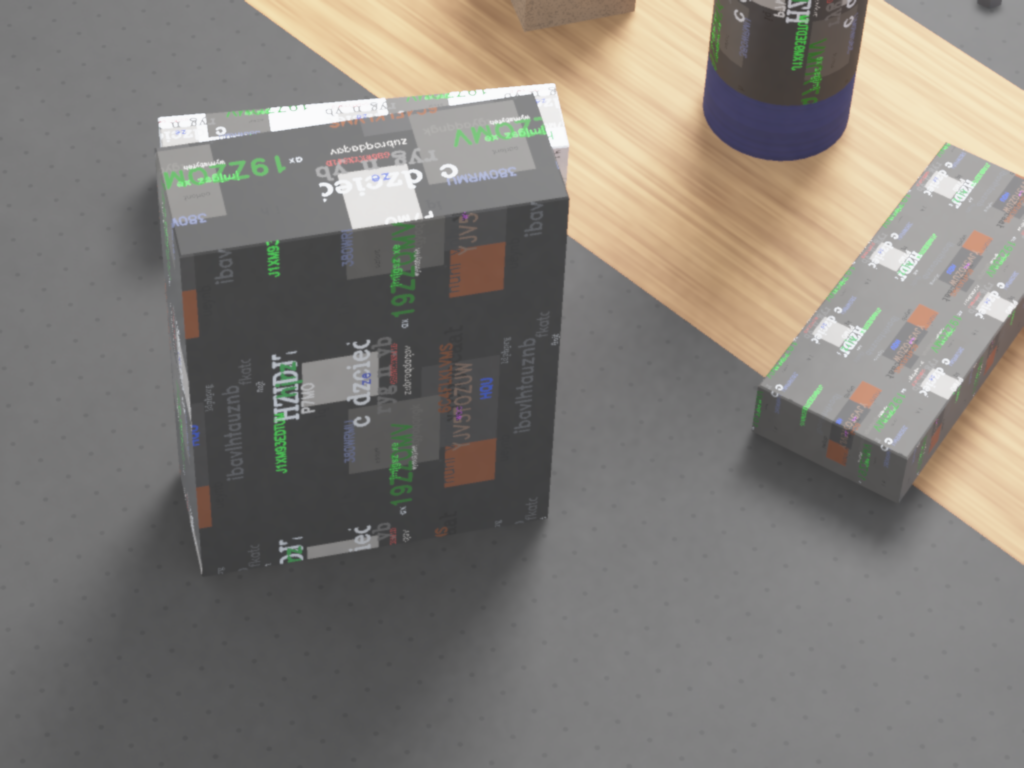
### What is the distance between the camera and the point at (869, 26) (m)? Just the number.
1.66

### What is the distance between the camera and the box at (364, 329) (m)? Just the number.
1.31

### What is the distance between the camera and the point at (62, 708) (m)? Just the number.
1.37

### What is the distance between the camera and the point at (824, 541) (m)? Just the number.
1.44

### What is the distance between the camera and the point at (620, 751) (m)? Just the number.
1.37

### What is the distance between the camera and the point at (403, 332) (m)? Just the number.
1.32

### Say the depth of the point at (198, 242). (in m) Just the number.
1.26

